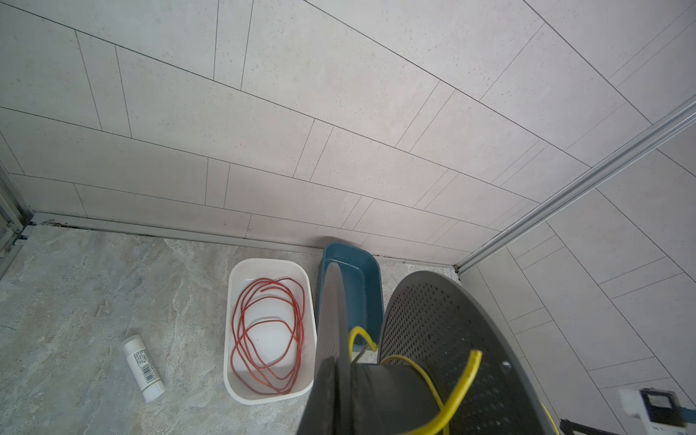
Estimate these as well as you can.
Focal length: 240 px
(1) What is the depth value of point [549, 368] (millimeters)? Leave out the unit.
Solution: 682
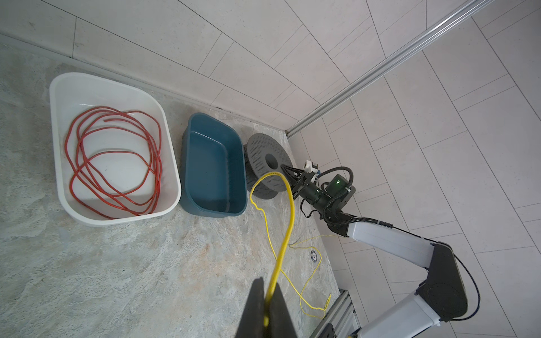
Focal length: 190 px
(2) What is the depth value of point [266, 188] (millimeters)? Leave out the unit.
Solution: 569
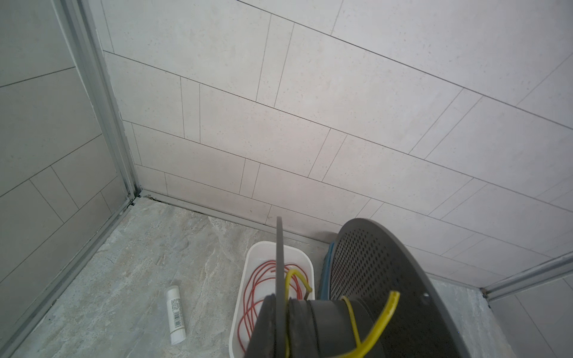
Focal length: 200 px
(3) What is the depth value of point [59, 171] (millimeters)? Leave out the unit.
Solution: 387
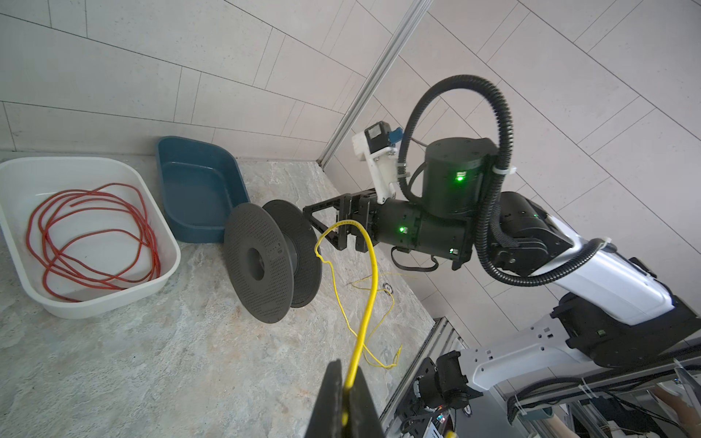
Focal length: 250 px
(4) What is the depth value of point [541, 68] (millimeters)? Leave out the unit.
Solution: 600
